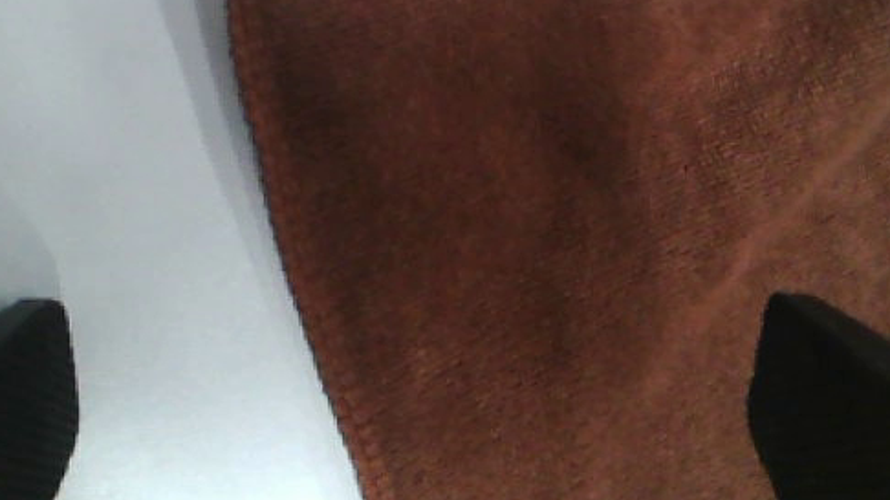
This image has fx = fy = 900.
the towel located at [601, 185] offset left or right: Right by 3 centimetres.
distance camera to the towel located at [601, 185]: 15 centimetres.
